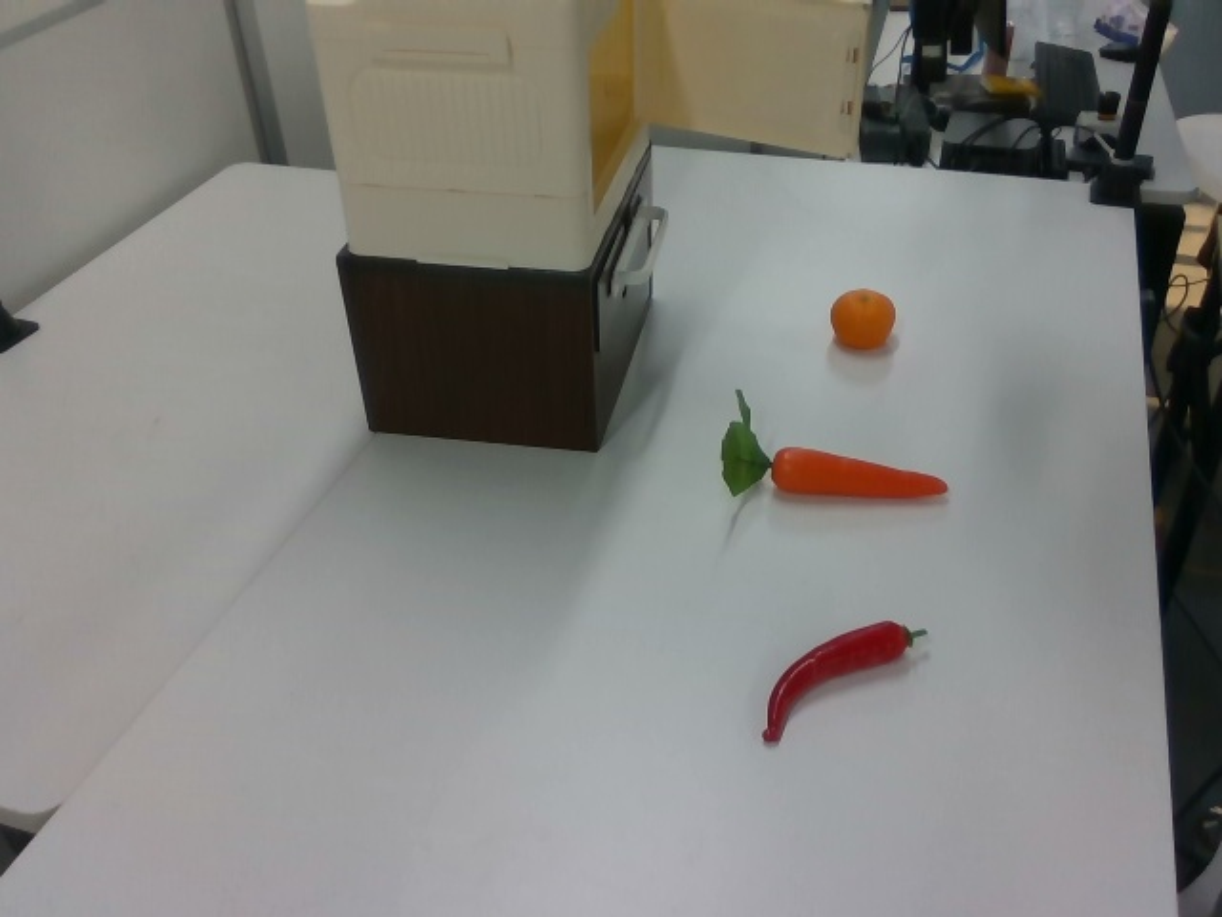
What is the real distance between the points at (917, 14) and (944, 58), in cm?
5.5
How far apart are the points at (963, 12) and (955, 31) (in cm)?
1.9
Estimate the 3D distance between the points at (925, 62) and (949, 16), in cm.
4.5
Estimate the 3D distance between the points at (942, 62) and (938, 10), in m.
0.057
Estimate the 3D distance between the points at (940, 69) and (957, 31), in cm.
9.6
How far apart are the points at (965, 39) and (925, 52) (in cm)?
10.2
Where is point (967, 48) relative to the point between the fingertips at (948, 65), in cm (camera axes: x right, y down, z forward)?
2.6, -2.6, 2.5
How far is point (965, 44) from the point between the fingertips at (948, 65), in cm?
4.5
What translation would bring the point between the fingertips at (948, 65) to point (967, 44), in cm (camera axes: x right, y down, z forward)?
2.6, -2.9, 2.3
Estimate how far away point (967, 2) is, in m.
1.155
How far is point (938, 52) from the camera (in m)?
1.092
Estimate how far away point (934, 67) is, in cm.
110.2
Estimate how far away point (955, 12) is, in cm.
108.1
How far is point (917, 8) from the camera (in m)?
1.065
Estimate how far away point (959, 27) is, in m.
1.168
